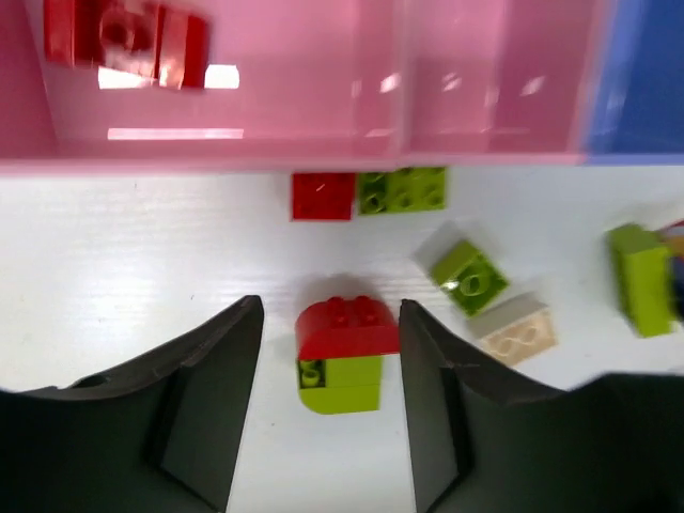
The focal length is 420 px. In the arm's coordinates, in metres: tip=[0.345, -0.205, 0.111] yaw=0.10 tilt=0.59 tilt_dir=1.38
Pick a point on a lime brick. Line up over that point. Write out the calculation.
Lime brick: at (402, 190)
Spot straight below the gripper: (300, 240)
Error right in the picture ≈ 0.050 m
Error up in the picture ≈ 0.030 m
Picture right, in the arm's axes = (cos(yaw), sin(yaw)) = (cos(0.10), sin(0.10)) = (0.995, 0.100)
Picture up, in the arm's axes = (-sin(yaw), cos(yaw)) = (-0.100, 0.995)
Move = error right × picture right + error up × picture up = 0.050 × (0.995, 0.100) + 0.030 × (-0.100, 0.995) = (0.047, 0.035) m
Target = tip + move = (0.345, -0.205) + (0.047, 0.035) = (0.392, -0.170) m
Length of the move = √(0.047² + 0.035²) = 0.059 m
Lined up already (within 0.02 m)? 0.059 ≥ 0.02, so no
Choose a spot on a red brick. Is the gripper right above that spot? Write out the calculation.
Red brick: at (322, 197)
Spot straight below the gripper: (300, 240)
Error right in the picture ≈ 0.010 m
Error up in the picture ≈ 0.027 m
Picture right, in the arm's axes = (cos(yaw), sin(yaw)) = (cos(0.10), sin(0.10)) = (0.995, 0.100)
Picture up, in the arm's axes = (-sin(yaw), cos(yaw)) = (-0.100, 0.995)
Move = error right × picture right + error up × picture up = 0.010 × (0.995, 0.100) + 0.027 × (-0.100, 0.995) = (0.007, 0.028) m
Target = tip + move = (0.345, -0.205) + (0.007, 0.028) = (0.352, -0.177) m
Length of the move = √(0.007² + 0.028²) = 0.029 m
Lined up (within 0.02 m)? 0.029 ≥ 0.02, so no
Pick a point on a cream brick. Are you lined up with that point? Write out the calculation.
Cream brick: at (516, 331)
Spot straight below the gripper: (300, 240)
Error right in the picture ≈ 0.129 m
Error up in the picture ≈ -0.058 m
Picture right, in the arm's axes = (cos(yaw), sin(yaw)) = (cos(0.10), sin(0.10)) = (0.995, 0.100)
Picture up, in the arm's axes = (-sin(yaw), cos(yaw)) = (-0.100, 0.995)
Move = error right × picture right + error up × picture up = 0.129 × (0.995, 0.100) + (-0.058) × (-0.100, 0.995) = (0.134, -0.045) m
Target = tip + move = (0.345, -0.205) + (0.134, -0.045) = (0.479, -0.250) m
Length of the move = √(0.134² + (-0.045)²) = 0.141 m
Lined up (within 0.02 m)? 0.141 ≥ 0.02, so no
